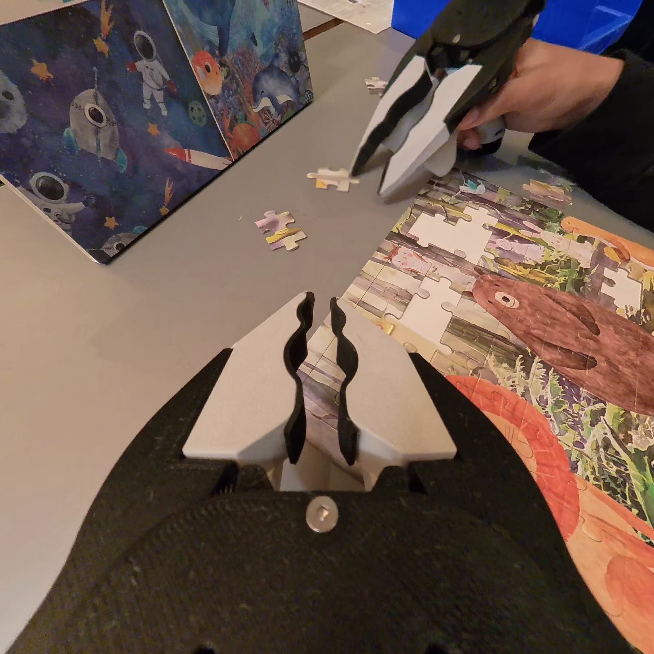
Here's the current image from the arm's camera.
1. what is distance between the spot at pixel column 572, row 193 and the spot at pixel column 206, row 520
Use inches.
It's about 15.7 inches.
2. From the camera, how far is the spot at pixel column 572, row 193, in inches?
Approximately 11.1 inches.
3. Please identify which of the spot at pixel column 376, row 227 and the spot at pixel column 206, row 520 is nearest the camera.
The spot at pixel column 206, row 520 is closest.
4. Depth-wise, the spot at pixel column 593, row 492 or the spot at pixel column 149, row 218: which comes first?
The spot at pixel column 593, row 492 is closer.
